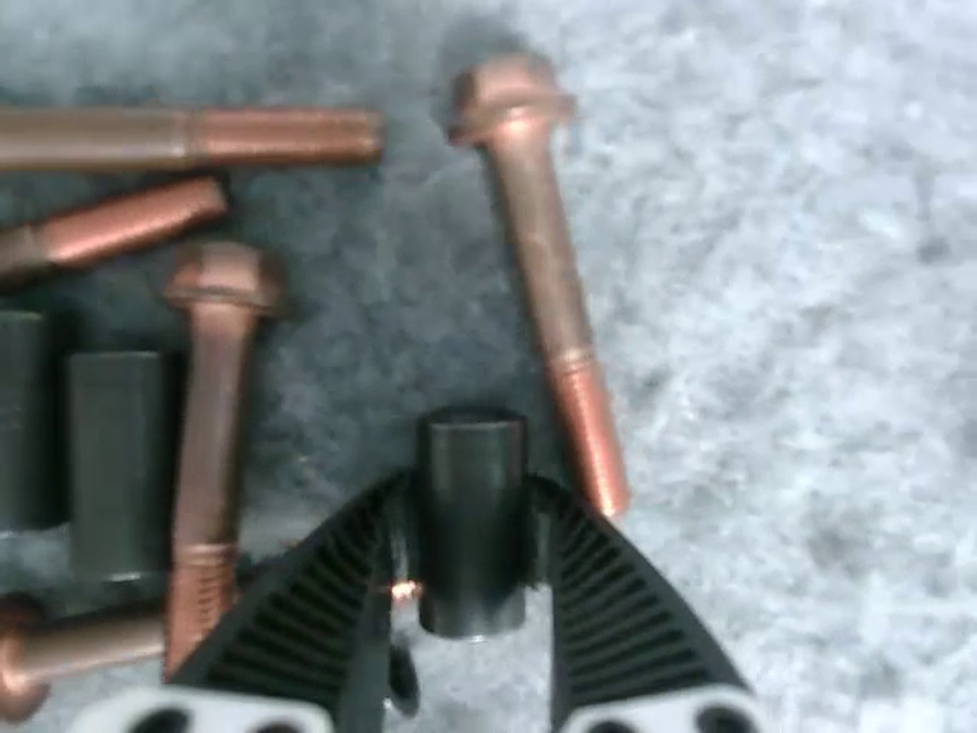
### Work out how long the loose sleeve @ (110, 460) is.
35 mm

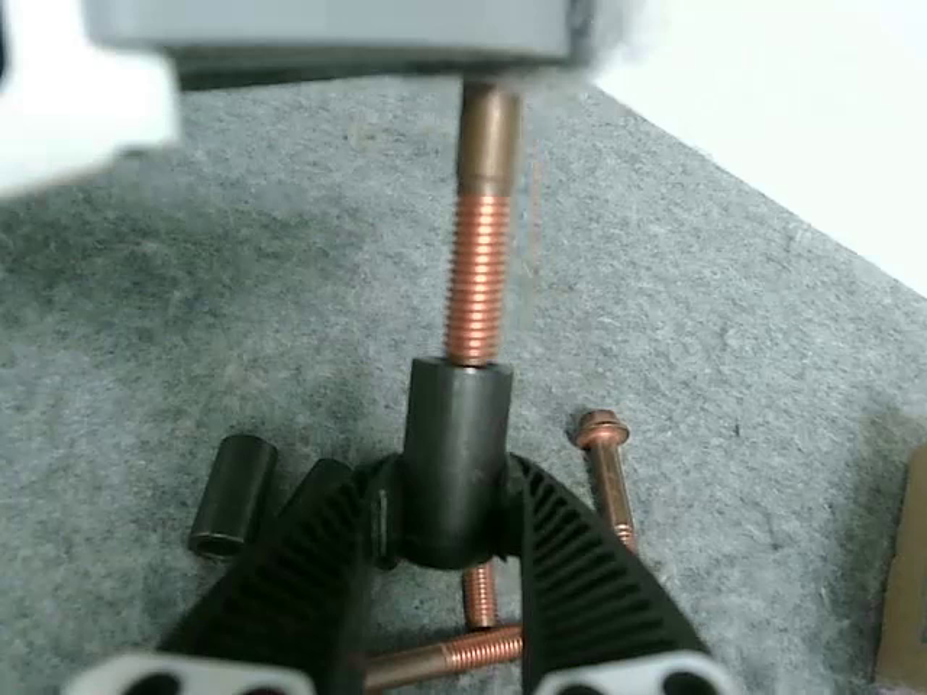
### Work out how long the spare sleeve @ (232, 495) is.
36 mm

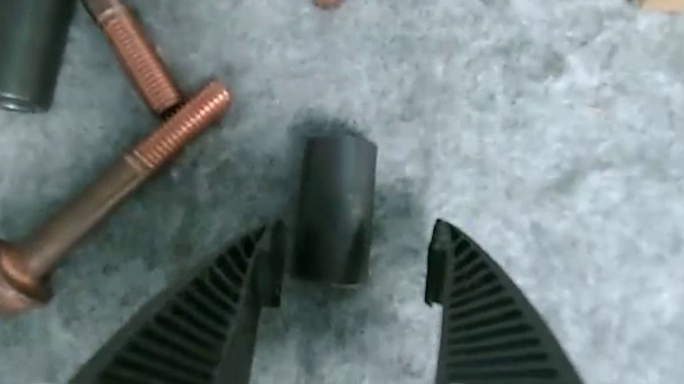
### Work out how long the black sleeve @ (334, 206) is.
40 mm

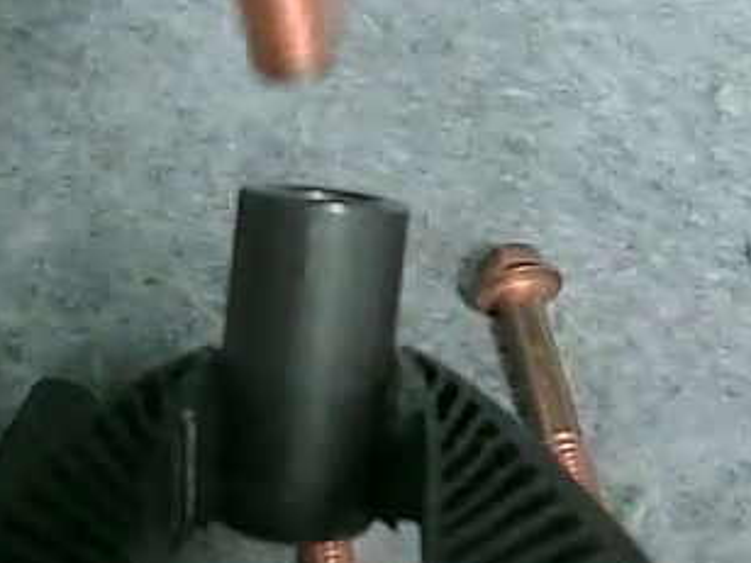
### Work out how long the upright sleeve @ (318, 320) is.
39 mm

